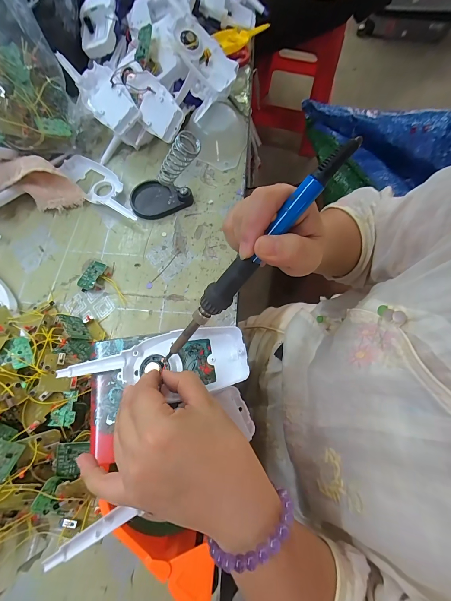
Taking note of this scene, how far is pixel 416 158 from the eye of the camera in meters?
0.726

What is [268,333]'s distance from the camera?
0.471 m

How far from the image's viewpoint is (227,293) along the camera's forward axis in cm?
20.2

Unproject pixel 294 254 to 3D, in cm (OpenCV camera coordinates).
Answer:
(4.7, -3.1, 18.2)

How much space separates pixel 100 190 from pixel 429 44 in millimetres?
2305

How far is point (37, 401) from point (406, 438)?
1.115ft

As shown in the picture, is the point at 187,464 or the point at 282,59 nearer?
the point at 187,464

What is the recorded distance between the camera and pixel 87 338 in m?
0.335

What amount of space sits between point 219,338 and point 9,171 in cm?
37.9

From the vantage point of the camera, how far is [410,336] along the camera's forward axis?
0.742 ft

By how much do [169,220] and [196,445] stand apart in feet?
1.096

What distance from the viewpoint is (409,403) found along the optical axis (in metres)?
0.214

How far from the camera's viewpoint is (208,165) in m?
0.447

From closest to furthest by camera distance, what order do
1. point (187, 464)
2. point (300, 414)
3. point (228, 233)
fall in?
1. point (187, 464)
2. point (228, 233)
3. point (300, 414)

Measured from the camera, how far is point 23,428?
27.5 centimetres

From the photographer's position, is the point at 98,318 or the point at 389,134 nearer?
the point at 98,318

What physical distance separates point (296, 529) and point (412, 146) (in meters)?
0.893

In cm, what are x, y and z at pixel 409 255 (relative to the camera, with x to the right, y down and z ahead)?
(19.1, -4.6, 28.0)

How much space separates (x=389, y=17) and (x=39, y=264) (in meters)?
2.198

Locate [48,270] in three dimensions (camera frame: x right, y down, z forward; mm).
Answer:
(-252, -43, 387)

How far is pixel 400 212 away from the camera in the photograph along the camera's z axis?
0.299 meters

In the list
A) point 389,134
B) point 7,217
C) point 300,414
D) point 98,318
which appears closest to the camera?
point 300,414
